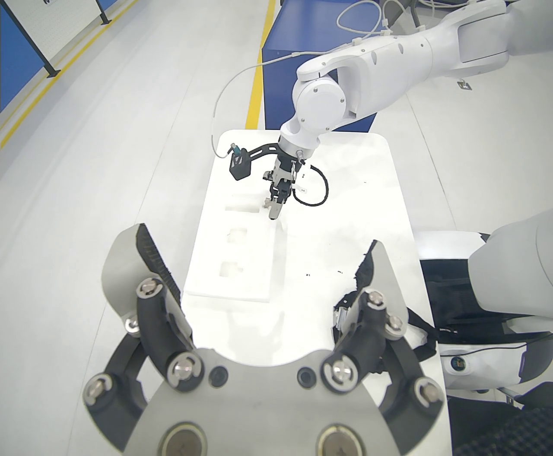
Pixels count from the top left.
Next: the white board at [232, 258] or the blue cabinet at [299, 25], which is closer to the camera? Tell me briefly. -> Should be the white board.
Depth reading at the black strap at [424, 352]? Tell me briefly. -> Approximately 41.2 centimetres.
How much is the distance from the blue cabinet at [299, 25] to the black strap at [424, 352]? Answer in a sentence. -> I'd say 104.6 centimetres.
